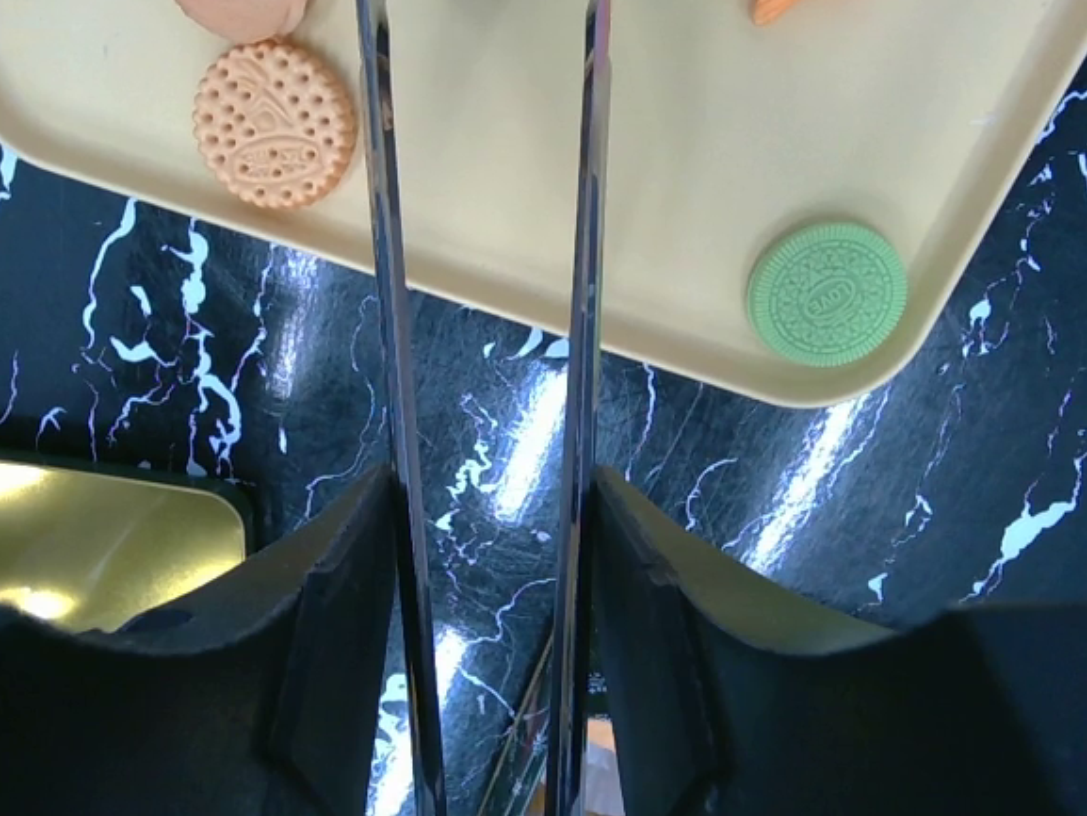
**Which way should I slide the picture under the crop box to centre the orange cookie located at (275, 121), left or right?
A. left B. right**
B

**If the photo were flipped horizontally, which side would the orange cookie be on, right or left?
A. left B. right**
B

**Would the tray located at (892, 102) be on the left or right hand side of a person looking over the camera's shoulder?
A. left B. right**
B

